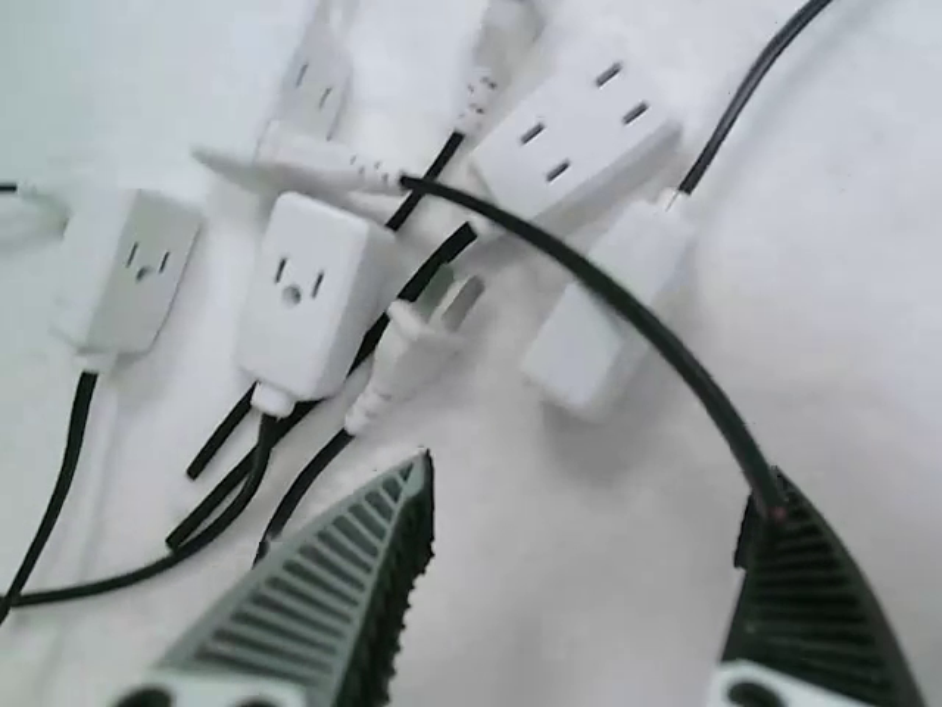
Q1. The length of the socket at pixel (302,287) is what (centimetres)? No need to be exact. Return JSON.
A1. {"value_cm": 5}

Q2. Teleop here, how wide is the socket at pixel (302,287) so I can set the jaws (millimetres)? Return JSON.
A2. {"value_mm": 31}

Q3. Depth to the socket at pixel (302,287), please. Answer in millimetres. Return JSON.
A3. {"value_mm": 160}

